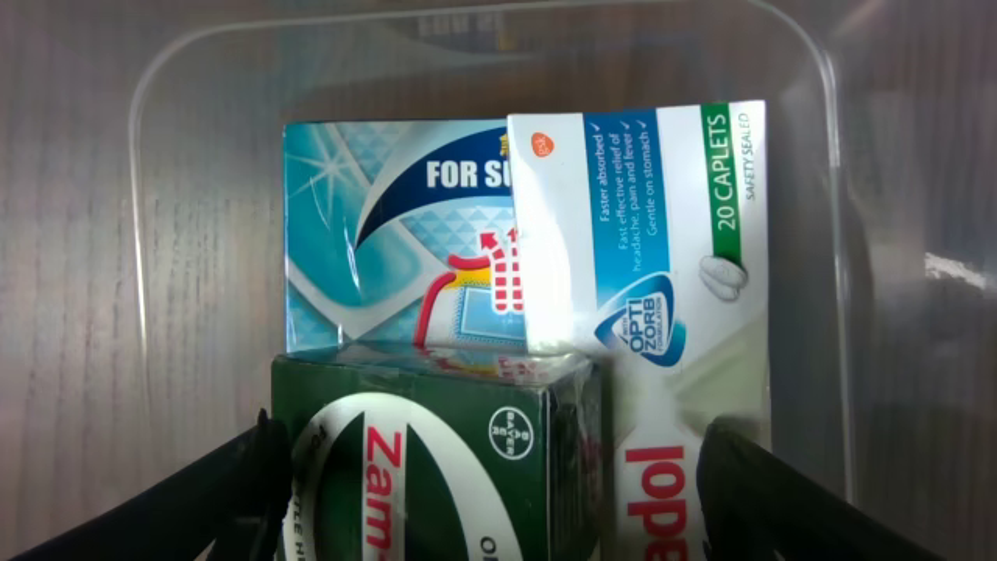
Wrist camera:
Looking down the gripper's axis, the fingertips are behind the container located at (153, 92) by 0.088 m.
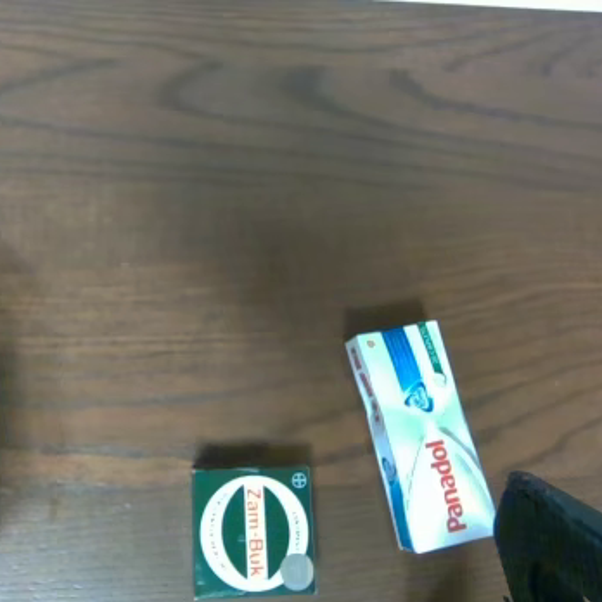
Looking down the gripper's axis, the fingertips are behind the green Zam-Buk box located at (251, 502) by 0.151 m.
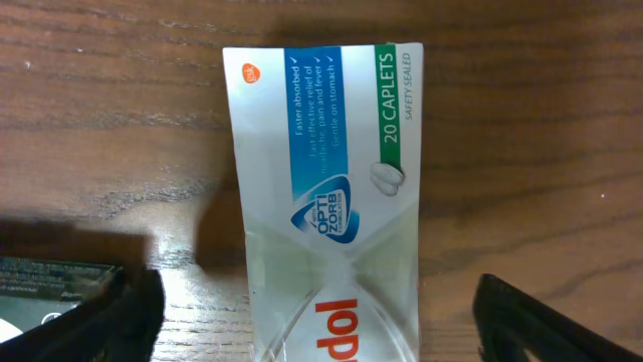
Looking down the gripper's axis, the fingertips are behind the white Panadol box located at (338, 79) by 0.009 m.
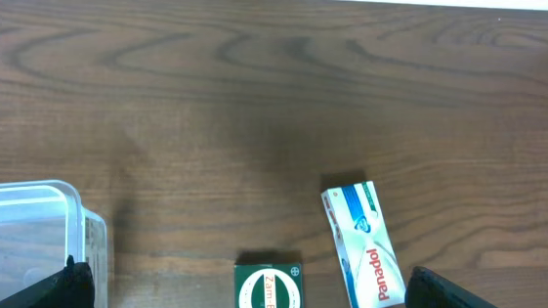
Looking down the gripper's axis, the fingertips are behind the green Zam-Buk box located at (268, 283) by 0.151 m.
